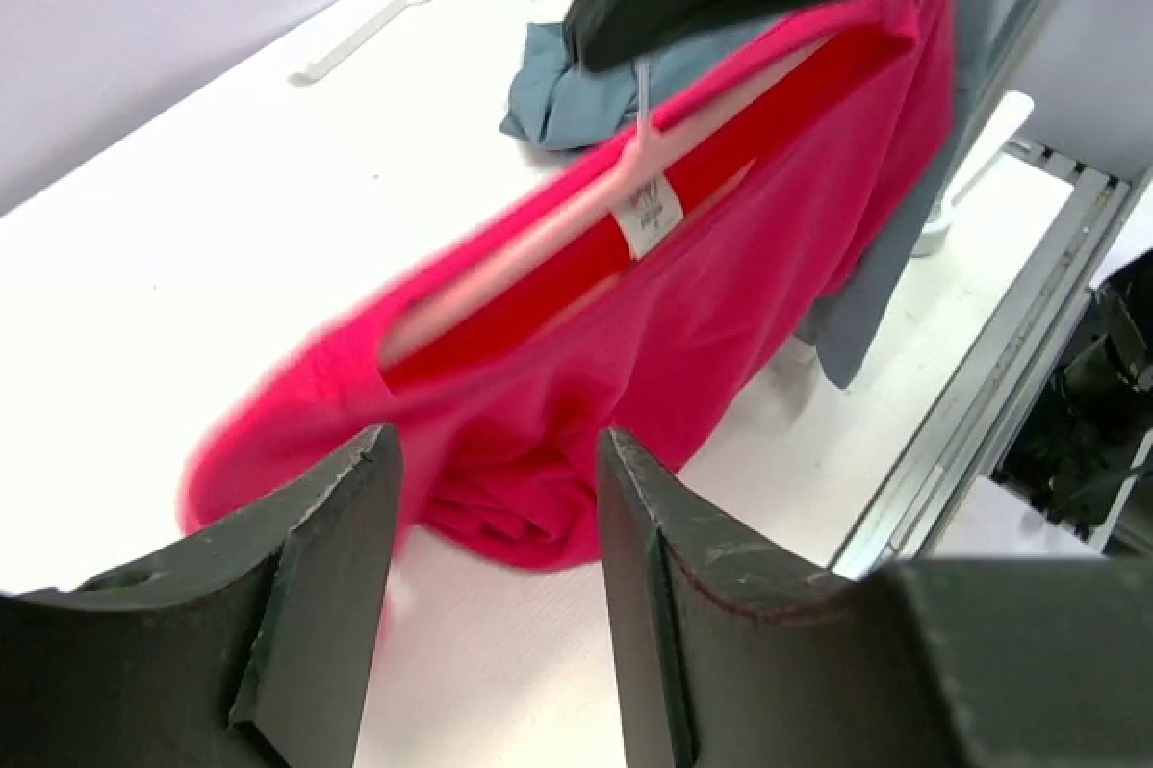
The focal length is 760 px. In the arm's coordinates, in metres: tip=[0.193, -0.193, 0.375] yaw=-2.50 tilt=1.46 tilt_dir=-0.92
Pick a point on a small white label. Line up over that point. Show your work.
Small white label: at (649, 214)
Where the gripper would land: (519, 710)
Error right in the picture ≈ 0.044 m
Error up in the picture ≈ 0.099 m
Picture right, in the arm's axes = (cos(yaw), sin(yaw)) = (cos(-2.50), sin(-2.50)) = (-0.801, -0.598)
Picture up, in the arm's axes = (-sin(yaw), cos(yaw)) = (0.598, -0.801)
Move = error right * picture right + error up * picture up = 0.044 * (-0.801, -0.598) + 0.099 * (0.598, -0.801) = (0.024, -0.106) m
Goal = tip + move = (0.193, -0.193) + (0.024, -0.106) = (0.217, -0.299) m
Length of the move = sqrt(0.024^2 + (-0.106)^2) = 0.109 m
Lined up before moving (within 0.02 m)? 0.109 >= 0.02, so no
